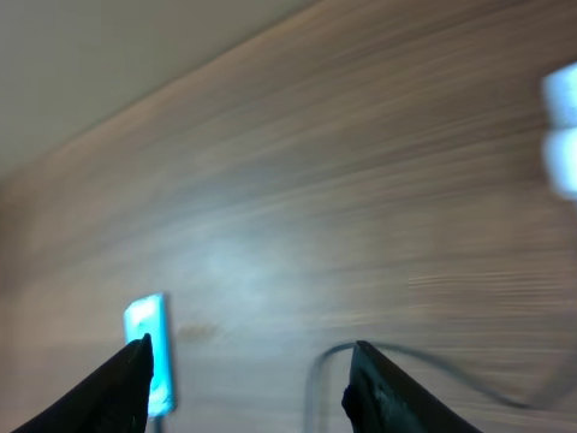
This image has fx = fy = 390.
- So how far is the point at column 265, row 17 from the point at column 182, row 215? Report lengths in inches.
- ~11.1 in.
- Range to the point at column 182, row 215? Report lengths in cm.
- ~52.1 cm.
